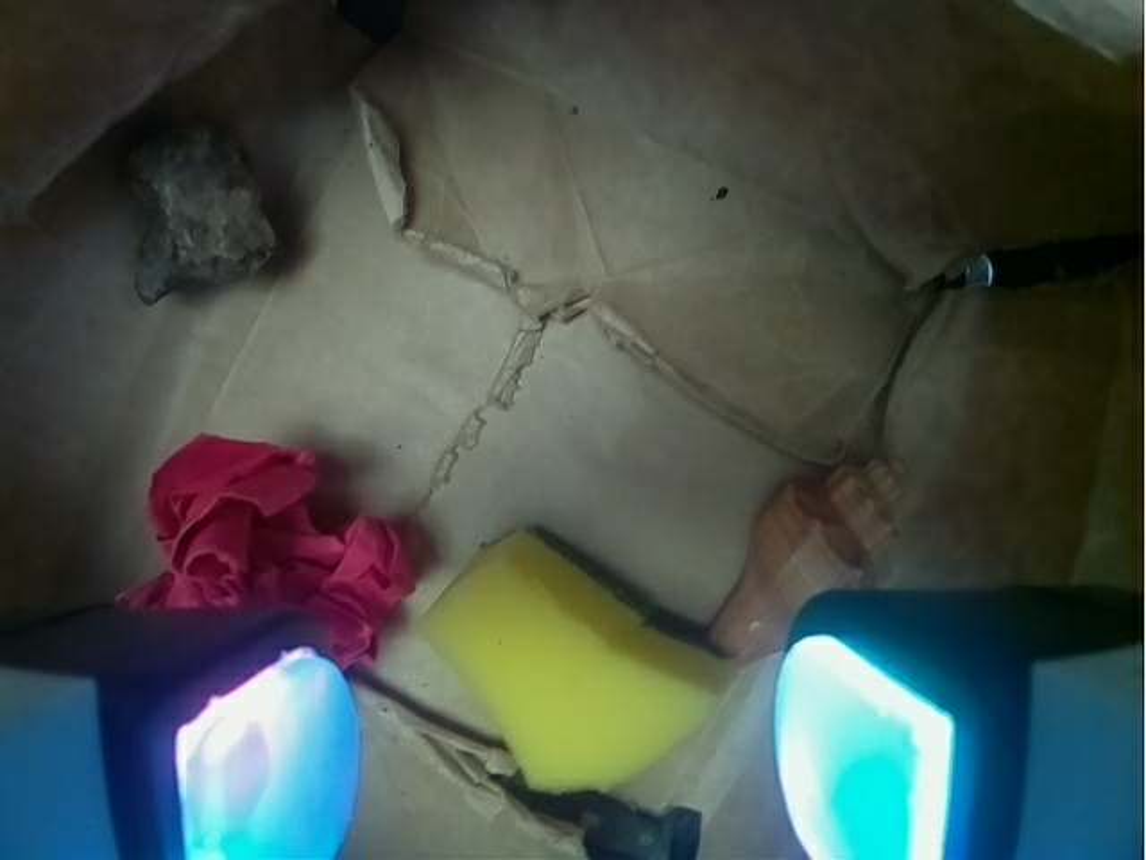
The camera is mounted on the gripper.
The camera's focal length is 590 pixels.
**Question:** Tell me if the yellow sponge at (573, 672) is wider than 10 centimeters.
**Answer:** nope

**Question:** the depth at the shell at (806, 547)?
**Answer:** 12.9 centimeters

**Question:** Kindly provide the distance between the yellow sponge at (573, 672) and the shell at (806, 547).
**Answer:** 5.8 centimeters

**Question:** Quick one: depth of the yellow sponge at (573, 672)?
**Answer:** 12.0 centimeters

